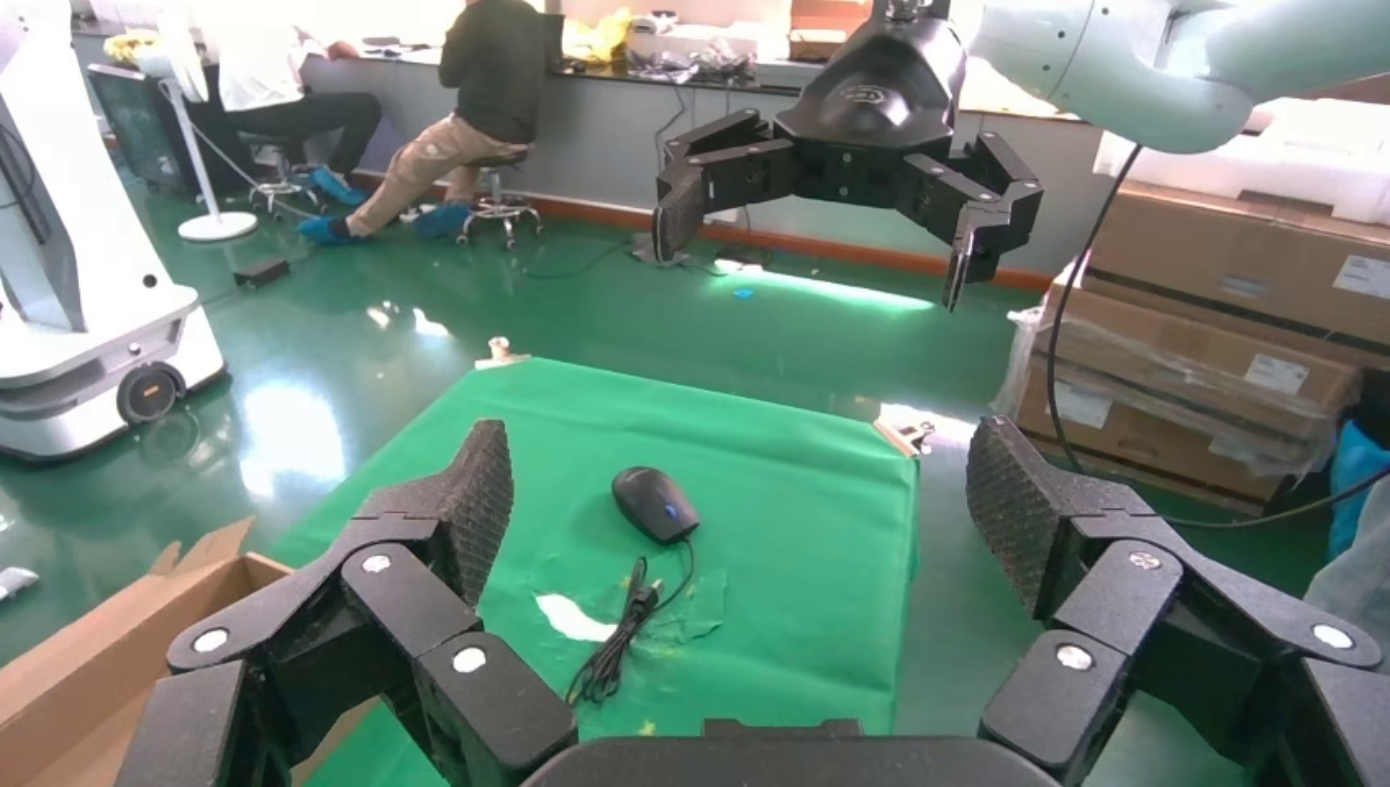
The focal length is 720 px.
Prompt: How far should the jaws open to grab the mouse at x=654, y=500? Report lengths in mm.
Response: 57 mm

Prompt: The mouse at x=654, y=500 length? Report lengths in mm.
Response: 94 mm

